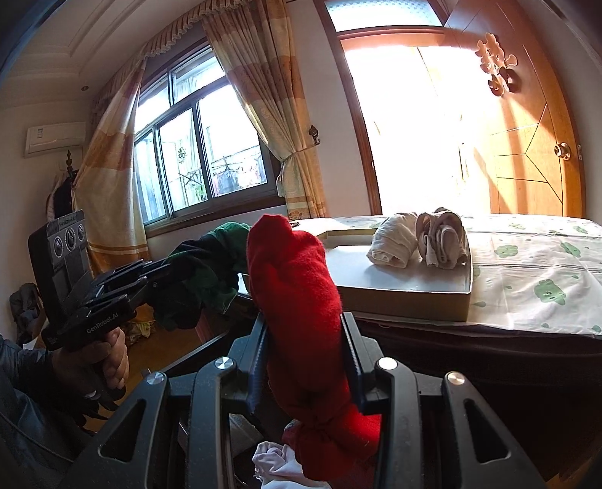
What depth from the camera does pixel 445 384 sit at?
2.02 inches

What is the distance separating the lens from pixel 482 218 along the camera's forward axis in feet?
1.396

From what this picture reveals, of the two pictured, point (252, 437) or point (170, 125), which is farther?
point (170, 125)

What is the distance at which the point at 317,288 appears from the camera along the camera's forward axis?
0.299ft

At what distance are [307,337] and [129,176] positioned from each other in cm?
203.6

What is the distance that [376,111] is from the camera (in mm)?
1256

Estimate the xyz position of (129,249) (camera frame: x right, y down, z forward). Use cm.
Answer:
(-136.8, 1.8, 151.7)

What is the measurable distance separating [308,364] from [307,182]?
1.236 meters

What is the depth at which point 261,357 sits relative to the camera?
7.5 centimetres

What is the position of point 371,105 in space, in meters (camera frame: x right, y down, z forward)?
(0.438, -0.889, 1.251)

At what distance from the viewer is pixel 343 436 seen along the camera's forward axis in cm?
7.3

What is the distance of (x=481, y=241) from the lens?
0.306 m

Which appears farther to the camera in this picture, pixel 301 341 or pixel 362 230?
pixel 362 230

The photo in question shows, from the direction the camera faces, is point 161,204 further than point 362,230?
Yes

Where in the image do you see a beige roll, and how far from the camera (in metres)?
(443, 239), 0.237 metres

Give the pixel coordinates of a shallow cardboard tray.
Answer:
(407, 300)

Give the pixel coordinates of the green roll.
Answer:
[201,278]

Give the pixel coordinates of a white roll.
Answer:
[392,243]

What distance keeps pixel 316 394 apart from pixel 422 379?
0.142 ft

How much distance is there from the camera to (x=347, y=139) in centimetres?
121.2

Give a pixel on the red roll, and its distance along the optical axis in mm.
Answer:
[297, 285], 90 mm

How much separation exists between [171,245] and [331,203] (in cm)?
133.8
